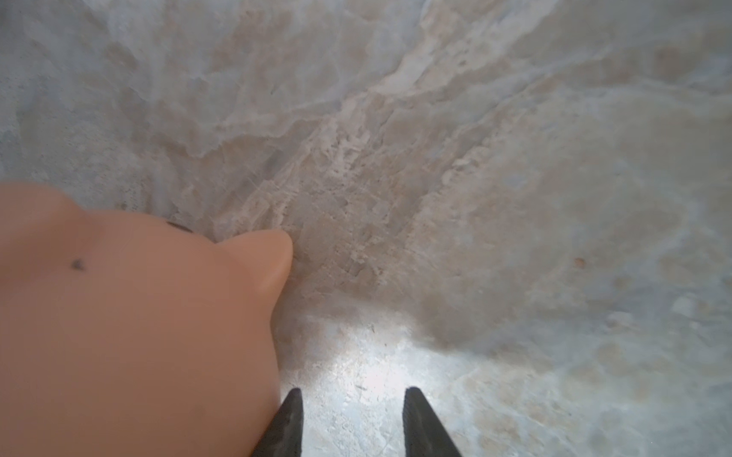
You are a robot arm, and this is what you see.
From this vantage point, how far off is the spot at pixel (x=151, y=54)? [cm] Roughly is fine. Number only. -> 12
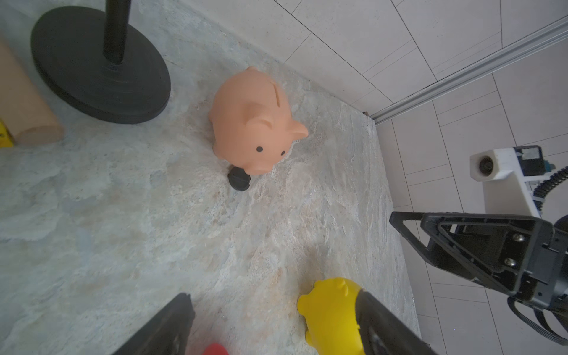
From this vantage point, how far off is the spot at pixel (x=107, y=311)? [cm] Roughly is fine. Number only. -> 17
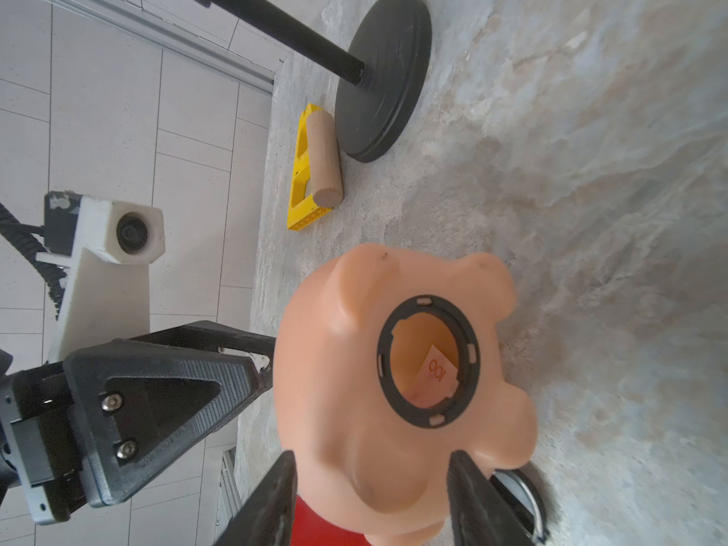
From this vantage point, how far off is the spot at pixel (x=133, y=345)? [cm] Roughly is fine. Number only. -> 15
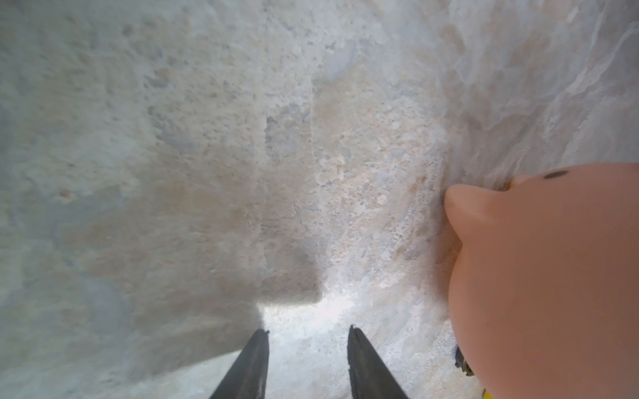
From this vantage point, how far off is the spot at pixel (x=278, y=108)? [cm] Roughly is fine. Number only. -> 8
